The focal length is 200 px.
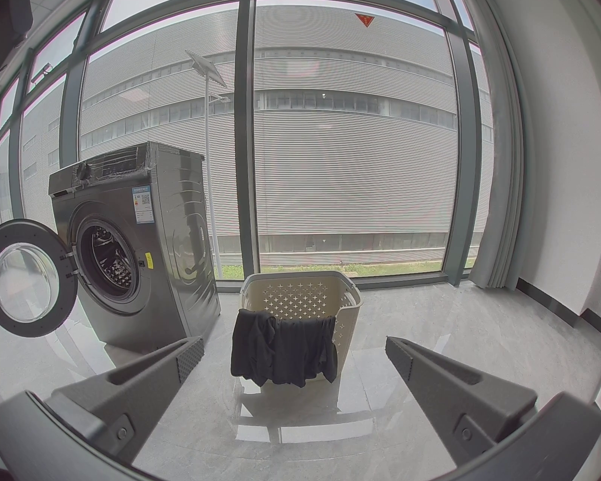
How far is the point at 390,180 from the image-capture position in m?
1.150

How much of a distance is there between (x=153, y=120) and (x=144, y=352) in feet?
4.363

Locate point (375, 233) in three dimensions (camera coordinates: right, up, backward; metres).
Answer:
(0.500, 0.045, -1.260)

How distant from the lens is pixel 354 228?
4.035 feet

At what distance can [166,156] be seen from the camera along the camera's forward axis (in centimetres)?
50.5

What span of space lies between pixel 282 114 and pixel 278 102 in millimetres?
77

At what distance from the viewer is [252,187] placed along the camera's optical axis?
1.028m

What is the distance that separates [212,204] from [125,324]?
30.68 inches

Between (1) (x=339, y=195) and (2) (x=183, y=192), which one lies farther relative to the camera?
(1) (x=339, y=195)

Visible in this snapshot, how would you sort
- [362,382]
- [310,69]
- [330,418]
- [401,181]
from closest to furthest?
[330,418]
[362,382]
[310,69]
[401,181]

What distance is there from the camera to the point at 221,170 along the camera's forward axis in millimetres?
1047

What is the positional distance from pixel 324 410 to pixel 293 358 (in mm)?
247

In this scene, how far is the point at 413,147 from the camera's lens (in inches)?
42.93

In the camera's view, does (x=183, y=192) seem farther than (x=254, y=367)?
Yes

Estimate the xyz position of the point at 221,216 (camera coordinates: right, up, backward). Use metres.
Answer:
(-0.471, 0.147, -1.111)

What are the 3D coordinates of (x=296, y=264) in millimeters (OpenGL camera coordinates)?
(-27, -160, -1277)

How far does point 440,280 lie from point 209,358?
5.298 feet

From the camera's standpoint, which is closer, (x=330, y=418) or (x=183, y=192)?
(x=330, y=418)

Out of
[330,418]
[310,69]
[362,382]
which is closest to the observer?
[330,418]

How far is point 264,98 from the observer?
94.7 cm

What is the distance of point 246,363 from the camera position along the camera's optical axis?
52.4 cm

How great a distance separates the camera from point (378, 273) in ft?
4.462

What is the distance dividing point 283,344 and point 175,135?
127.4cm
